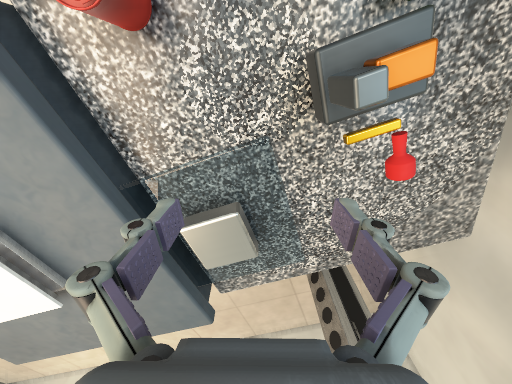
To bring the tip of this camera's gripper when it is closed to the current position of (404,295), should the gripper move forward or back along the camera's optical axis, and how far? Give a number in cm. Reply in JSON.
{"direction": "back", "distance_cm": 7.0}

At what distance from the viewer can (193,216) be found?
0.41 meters

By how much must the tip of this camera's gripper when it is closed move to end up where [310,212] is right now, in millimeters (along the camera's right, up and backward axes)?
(124, -33, -306)

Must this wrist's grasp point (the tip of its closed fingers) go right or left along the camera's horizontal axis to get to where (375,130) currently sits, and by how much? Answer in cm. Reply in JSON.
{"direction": "right", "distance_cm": 13.1}

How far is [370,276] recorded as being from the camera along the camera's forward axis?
9.2 cm

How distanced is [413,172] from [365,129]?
79mm

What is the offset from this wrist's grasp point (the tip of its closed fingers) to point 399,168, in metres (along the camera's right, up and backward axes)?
(0.166, 0.041, -0.087)

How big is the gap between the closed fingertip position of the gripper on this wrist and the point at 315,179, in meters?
0.29

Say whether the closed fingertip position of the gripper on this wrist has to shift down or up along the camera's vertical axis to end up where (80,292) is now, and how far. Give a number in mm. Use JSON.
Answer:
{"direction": "down", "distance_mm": 23}

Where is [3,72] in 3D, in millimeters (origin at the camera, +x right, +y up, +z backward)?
(-312, 148, -242)

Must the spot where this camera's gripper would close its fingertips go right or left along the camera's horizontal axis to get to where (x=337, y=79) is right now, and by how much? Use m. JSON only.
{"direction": "right", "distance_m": 0.082}

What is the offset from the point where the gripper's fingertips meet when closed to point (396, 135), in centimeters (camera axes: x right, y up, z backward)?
(15.7, 7.7, -8.0)

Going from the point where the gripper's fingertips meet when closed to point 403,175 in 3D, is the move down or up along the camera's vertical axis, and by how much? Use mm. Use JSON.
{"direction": "up", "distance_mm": 33}

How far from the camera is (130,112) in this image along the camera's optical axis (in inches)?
13.00

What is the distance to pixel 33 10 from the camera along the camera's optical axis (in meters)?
0.26

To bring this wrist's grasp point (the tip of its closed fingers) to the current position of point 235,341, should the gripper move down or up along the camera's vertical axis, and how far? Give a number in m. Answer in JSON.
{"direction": "down", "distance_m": 0.024}

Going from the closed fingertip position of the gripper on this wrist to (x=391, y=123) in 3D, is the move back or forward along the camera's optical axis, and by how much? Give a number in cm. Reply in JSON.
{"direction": "forward", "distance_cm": 7.2}

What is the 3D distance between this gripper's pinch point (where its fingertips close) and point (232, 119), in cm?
24.8
